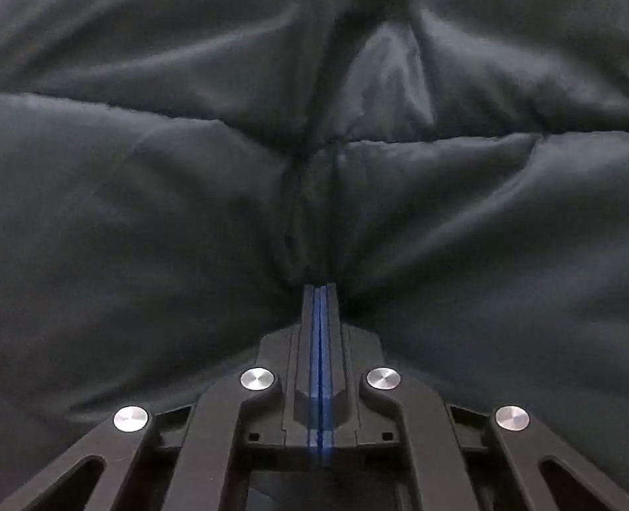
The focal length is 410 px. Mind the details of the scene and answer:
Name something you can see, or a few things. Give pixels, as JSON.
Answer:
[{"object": "jacket", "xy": [257, 98]}]

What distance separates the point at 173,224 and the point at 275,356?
4.3 cm

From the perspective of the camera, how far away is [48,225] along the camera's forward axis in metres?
0.10

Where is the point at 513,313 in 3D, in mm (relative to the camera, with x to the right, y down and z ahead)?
(49, 16, 93)

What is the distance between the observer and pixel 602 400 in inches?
3.08

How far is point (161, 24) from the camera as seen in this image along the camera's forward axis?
11.1 centimetres

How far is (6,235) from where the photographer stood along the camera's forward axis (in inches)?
3.77

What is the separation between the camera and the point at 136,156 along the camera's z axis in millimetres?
100

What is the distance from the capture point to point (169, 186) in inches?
4.03

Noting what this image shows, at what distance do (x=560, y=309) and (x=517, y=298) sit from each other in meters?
0.01

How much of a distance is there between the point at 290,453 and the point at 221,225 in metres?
0.06

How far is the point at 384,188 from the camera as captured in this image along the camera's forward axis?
0.332 feet

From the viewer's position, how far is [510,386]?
0.09 metres

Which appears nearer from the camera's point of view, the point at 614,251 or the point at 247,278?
the point at 614,251

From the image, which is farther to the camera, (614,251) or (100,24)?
(100,24)

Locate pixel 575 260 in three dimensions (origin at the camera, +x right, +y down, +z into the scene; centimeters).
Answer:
(6.3, 0.3, 8.5)
